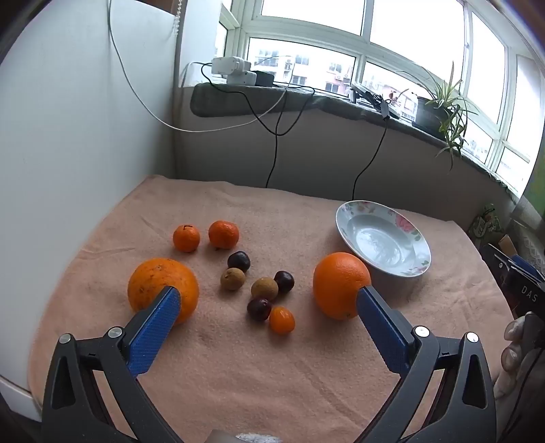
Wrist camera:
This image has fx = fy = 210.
- sensor-to-pixel (404,266) distance: 0.264 meters
- pixel (404,266) distance from pixel (185,195): 0.385 meters
- pixel (403,298) z-depth: 0.233 meters
- pixel (414,270)–pixel (282,307) distance: 0.203 meters
- camera depth of pixel (414,270): 0.244 meters
- estimated depth of pixel (282,307): 0.199 meters
